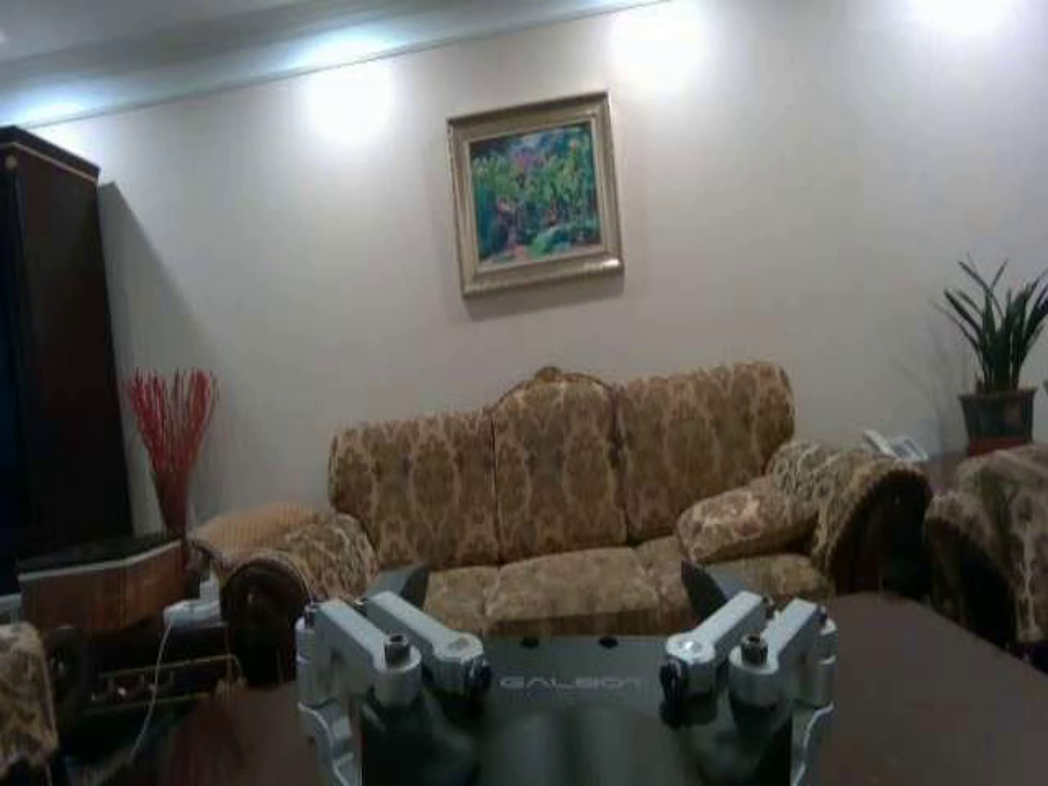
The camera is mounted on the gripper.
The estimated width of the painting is 0.8 m.
